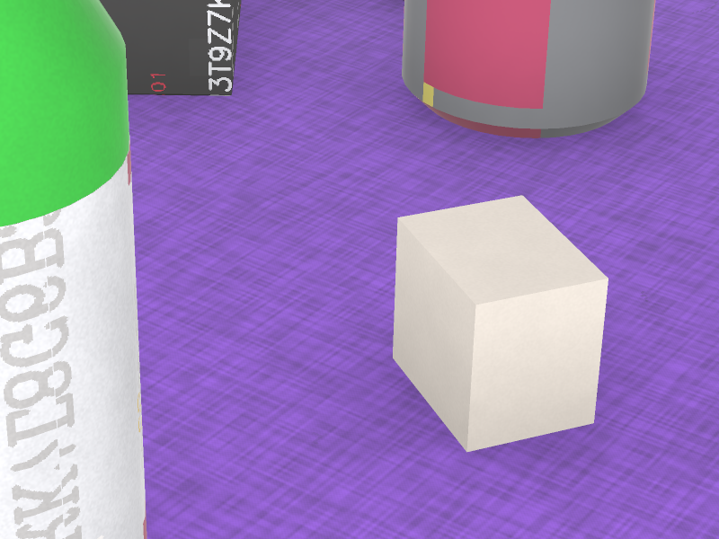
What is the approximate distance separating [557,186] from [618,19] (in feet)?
0.178

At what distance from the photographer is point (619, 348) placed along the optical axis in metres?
0.475

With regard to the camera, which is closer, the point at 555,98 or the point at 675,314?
the point at 675,314

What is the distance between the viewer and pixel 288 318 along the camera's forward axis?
48.3 centimetres

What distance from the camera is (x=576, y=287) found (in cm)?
42.4

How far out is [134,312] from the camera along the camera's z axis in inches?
13.57

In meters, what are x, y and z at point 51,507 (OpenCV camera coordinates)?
(-0.054, 0.042, 0.337)

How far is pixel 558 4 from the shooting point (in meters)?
0.550

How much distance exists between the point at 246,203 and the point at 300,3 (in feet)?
0.495

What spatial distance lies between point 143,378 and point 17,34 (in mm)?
170

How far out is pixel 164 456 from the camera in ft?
1.411

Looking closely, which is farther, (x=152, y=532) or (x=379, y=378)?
(x=379, y=378)

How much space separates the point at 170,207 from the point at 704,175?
156 millimetres

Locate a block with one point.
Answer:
(498, 321)

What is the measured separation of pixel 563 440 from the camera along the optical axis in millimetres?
439

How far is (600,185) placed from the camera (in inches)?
21.70

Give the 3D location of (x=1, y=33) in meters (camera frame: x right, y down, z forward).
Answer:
(-0.056, -0.037, 0.298)

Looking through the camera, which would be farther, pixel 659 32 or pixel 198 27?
pixel 659 32
